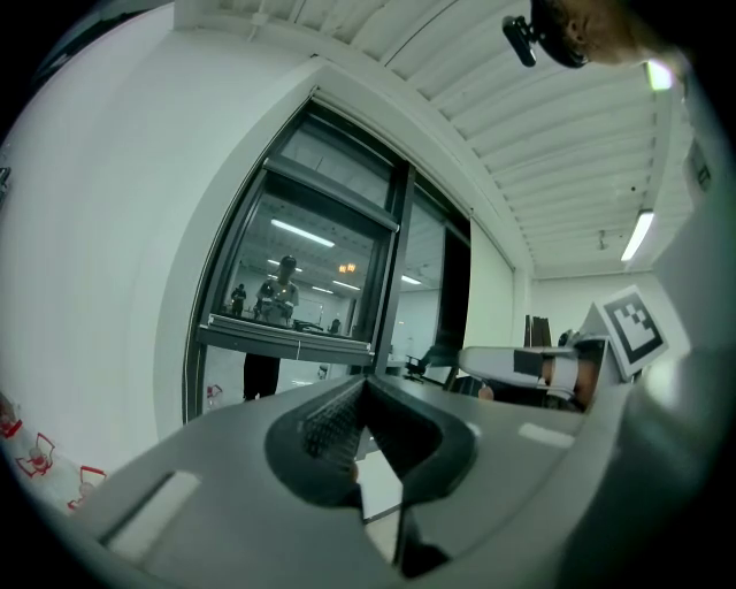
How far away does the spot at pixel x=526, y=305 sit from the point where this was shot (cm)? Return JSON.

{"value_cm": 201.6}

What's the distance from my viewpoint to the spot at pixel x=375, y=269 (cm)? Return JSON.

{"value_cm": 96.5}

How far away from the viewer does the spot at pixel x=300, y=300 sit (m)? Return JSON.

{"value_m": 0.756}

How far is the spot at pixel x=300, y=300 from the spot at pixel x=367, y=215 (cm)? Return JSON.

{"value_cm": 54.2}

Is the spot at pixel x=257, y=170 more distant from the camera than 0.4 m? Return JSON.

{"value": true}

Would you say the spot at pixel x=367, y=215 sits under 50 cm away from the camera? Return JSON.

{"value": false}

